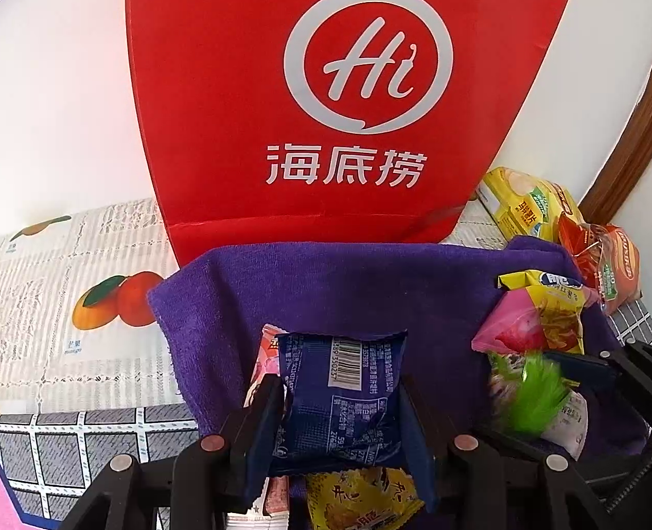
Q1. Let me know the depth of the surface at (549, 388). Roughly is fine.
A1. 0.13 m

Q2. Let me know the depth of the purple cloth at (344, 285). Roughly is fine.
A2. 0.21 m

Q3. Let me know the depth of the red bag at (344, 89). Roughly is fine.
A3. 0.14 m

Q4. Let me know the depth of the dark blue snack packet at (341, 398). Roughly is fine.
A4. 0.10 m

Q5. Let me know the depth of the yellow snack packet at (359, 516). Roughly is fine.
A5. 0.10 m

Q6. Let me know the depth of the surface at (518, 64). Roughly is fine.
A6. 0.13 m

